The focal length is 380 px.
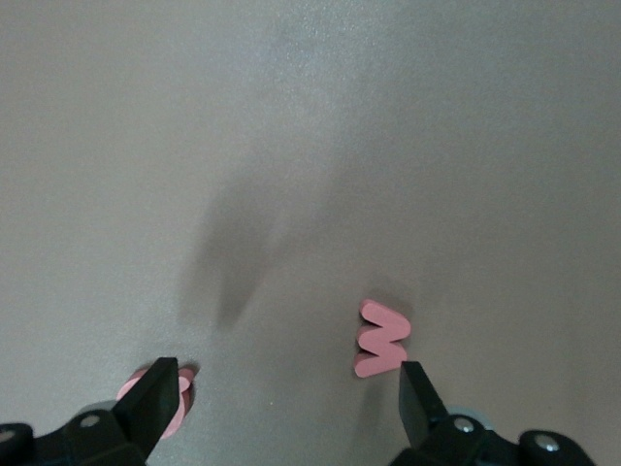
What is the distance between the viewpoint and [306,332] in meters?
0.181

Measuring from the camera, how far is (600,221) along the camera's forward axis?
18.3 centimetres

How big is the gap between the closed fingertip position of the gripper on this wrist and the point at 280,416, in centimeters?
3.3

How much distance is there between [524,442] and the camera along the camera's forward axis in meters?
0.097

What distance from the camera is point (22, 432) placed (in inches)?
3.85

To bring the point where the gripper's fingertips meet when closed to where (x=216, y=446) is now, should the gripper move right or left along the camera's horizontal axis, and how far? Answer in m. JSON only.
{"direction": "left", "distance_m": 0.037}

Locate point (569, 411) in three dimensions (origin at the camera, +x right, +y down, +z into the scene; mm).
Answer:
(130, 88, 190)

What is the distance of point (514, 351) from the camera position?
0.186 meters

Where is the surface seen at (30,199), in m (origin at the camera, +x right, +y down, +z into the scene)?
(-0.130, -0.017, 0.171)

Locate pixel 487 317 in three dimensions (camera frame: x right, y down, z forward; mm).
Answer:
(86, 40, 185)

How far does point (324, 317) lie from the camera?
181 millimetres

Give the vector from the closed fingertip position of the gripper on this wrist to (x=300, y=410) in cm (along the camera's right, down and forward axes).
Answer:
(0.4, 2.3, 2.0)

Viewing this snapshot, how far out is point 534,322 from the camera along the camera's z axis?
0.609 ft

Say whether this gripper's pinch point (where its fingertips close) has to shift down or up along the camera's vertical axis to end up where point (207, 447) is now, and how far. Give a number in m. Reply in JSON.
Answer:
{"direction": "down", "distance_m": 0.041}

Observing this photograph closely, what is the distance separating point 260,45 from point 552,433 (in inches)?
7.06

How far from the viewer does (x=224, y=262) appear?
6.97 inches

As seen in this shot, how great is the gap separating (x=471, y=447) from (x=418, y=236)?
0.101 metres

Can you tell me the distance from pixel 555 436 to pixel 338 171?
125mm

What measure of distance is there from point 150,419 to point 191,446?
0.236 ft

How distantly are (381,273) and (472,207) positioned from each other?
54mm

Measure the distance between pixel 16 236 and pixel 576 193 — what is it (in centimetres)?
26.7

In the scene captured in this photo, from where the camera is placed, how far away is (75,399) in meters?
0.179
